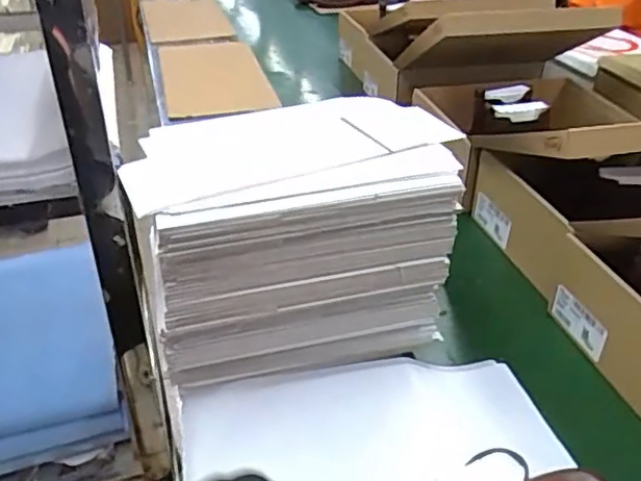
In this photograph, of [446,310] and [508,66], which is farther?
[508,66]

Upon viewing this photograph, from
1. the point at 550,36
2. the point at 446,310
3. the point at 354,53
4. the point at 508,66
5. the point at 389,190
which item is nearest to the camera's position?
the point at 389,190

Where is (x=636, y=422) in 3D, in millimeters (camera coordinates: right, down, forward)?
(362, 208, 705)

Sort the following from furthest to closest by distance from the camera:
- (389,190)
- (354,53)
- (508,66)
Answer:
(354,53) > (508,66) > (389,190)

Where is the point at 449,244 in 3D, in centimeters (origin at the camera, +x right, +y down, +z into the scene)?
(13.8, 0.4, 66.4)

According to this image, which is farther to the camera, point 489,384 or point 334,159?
point 489,384

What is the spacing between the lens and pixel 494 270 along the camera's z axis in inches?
37.33

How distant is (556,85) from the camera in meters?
1.256

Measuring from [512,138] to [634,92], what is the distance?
1.682 feet

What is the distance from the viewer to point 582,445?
70.5 centimetres

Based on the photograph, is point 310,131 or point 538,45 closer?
point 310,131

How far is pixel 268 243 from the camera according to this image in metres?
0.593

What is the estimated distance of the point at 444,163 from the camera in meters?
0.641

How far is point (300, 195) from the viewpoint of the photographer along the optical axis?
1.970 feet

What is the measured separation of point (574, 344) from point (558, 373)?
0.152 ft

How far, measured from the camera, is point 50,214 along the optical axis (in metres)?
0.642

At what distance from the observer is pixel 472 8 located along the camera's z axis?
1.100 meters

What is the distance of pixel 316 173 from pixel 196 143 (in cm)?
15.7

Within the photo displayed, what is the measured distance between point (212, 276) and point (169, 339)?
9.0 centimetres

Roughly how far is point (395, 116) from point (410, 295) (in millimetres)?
215

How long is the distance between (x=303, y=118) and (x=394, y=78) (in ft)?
2.522

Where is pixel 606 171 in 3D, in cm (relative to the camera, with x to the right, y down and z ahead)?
(41.3, -10.0, 89.1)

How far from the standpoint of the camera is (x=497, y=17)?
107.6 centimetres
